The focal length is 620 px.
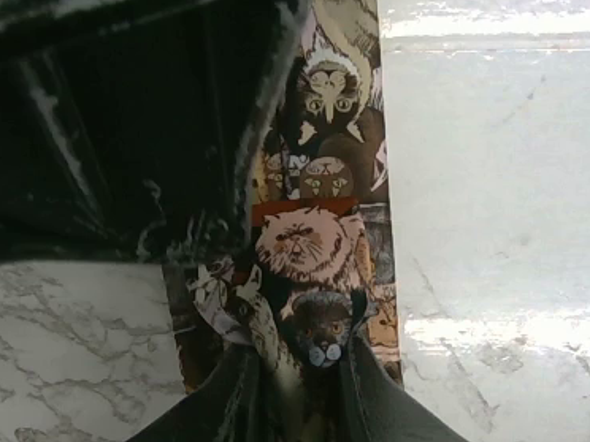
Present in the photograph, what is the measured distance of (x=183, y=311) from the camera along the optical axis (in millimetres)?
159

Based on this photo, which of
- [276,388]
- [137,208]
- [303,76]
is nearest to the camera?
[137,208]

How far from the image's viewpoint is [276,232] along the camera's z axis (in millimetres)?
134

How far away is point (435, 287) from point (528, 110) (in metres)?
0.051

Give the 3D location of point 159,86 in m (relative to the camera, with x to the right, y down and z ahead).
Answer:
(-0.016, -0.016, 0.075)

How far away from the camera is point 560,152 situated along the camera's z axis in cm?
16.1

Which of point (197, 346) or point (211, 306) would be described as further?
point (197, 346)

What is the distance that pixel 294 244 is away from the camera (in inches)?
5.11

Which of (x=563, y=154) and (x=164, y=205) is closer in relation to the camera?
(x=164, y=205)

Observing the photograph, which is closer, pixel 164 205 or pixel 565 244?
pixel 164 205

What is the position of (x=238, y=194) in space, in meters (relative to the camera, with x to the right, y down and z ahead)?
(-0.009, -0.004, 0.101)

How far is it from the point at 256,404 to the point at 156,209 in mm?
34

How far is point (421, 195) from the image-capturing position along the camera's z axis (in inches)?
6.43

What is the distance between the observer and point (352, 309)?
12.2 cm

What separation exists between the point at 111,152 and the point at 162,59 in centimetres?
1.6

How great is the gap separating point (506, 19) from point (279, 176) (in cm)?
6.9

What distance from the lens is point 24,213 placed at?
82 millimetres

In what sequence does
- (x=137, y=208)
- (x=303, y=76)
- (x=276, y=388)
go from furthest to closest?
1. (x=303, y=76)
2. (x=276, y=388)
3. (x=137, y=208)

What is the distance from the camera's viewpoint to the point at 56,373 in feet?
0.568

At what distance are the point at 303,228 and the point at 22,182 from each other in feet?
0.215

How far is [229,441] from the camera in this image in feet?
0.273

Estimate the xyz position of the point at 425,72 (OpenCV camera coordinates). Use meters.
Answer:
(0.033, -0.038, 0.161)

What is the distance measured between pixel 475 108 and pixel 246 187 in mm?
83
